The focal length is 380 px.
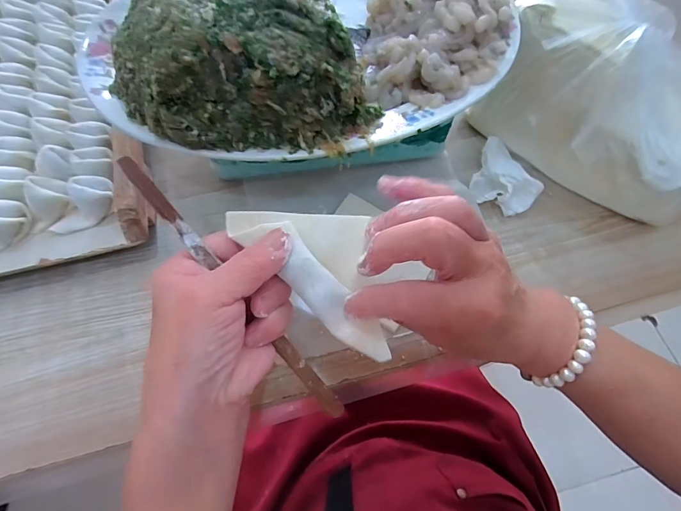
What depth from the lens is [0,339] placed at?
29.8 cm

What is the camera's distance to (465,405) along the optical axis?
0.485m

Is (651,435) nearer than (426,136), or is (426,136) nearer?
(651,435)

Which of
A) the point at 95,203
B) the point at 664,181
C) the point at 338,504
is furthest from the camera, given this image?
the point at 338,504

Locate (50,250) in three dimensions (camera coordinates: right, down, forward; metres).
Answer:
(-0.235, -0.004, 0.308)

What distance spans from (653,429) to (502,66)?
0.264 meters

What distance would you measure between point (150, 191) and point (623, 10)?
1.184 ft

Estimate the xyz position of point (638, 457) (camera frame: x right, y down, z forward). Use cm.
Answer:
(20.2, 13.7, 25.8)

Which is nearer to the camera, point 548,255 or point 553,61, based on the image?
point 553,61

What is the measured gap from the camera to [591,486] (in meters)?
0.647

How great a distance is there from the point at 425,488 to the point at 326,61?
1.221ft

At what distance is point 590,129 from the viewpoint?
0.296 m

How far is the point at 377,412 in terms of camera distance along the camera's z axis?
1.694ft

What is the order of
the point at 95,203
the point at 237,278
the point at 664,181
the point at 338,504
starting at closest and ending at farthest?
the point at 237,278 < the point at 664,181 < the point at 95,203 < the point at 338,504

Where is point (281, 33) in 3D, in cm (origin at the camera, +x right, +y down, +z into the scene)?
(-3.4, -12.7, 21.9)

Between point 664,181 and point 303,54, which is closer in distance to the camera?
point 303,54

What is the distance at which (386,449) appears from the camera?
447mm

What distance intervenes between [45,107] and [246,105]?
23.4 centimetres

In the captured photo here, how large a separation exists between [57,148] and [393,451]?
0.451 meters

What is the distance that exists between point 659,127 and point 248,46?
1.009ft

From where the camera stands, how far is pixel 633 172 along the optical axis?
306 mm

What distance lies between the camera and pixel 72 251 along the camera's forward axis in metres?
0.311

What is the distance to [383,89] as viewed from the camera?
11.78 inches
